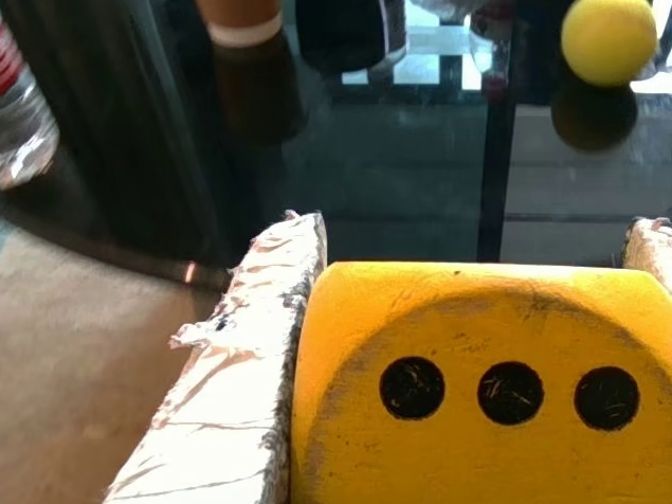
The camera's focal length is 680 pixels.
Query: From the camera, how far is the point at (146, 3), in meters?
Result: 0.611 m
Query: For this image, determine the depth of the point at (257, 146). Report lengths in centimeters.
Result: 47.1 cm
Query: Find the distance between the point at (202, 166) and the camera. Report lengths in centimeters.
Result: 46.2 cm
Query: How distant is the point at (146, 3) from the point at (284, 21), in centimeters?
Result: 12.4 cm
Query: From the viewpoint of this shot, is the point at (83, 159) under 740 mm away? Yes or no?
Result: Yes
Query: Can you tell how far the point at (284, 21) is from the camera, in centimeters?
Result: 57.8 cm
